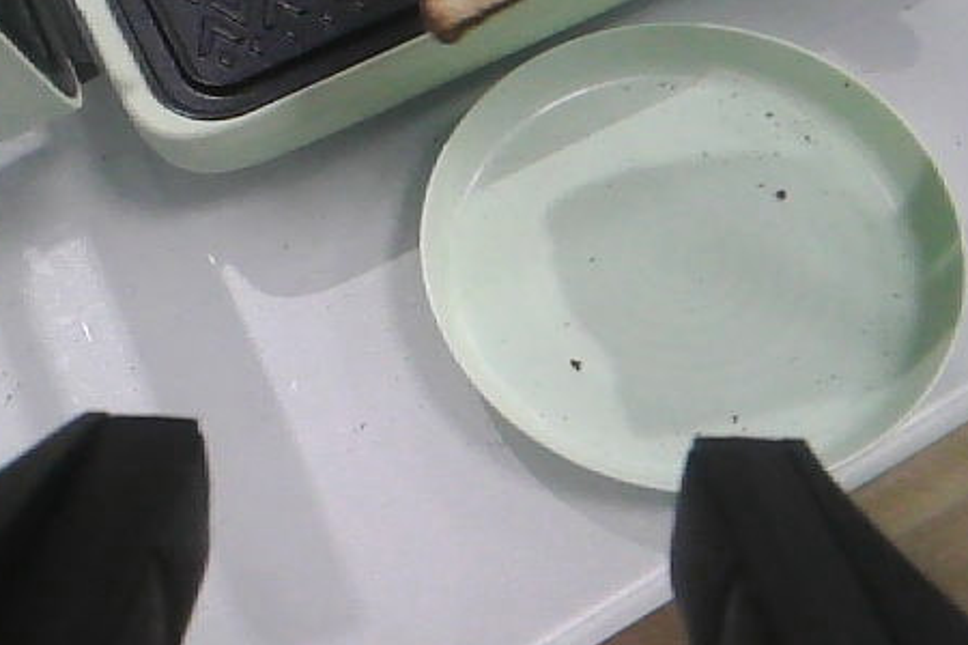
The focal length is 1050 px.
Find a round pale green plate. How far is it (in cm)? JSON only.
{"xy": [687, 235], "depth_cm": 38.3}
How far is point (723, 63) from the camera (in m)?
0.409
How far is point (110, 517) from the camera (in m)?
0.095
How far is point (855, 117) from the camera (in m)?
0.393
